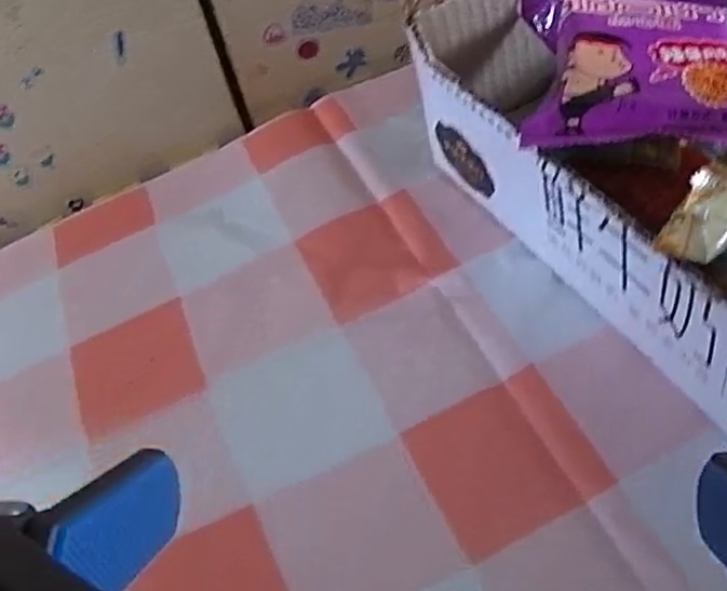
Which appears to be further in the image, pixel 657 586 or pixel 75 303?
pixel 75 303

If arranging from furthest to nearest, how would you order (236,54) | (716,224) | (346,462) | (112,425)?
(236,54) → (112,425) → (346,462) → (716,224)

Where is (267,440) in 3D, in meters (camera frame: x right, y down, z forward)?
(-0.035, 0.052, 0.285)

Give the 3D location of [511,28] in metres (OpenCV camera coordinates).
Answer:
(0.061, -0.113, 0.323)

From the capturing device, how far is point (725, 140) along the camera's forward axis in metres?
0.238

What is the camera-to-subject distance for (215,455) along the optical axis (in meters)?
0.285

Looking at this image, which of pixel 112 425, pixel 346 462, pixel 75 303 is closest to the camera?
pixel 346 462

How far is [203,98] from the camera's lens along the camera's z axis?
1.314 ft

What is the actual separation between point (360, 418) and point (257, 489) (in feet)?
0.145

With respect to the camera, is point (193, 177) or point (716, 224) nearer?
point (716, 224)

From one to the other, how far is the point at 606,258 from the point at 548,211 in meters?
0.032

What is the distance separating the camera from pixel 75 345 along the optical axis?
0.339 meters

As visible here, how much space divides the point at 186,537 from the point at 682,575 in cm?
16.3

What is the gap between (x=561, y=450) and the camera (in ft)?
0.842

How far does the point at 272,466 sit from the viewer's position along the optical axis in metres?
0.277

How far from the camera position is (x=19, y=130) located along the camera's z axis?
0.370 meters

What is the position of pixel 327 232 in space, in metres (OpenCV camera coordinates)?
(-0.016, -0.027, 0.347)

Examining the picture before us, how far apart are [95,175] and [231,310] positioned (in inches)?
5.32

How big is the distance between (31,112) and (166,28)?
3.11 inches

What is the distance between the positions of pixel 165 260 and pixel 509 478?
0.190m

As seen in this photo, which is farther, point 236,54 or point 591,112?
point 236,54

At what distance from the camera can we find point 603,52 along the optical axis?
0.863ft

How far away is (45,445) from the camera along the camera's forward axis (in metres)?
0.303
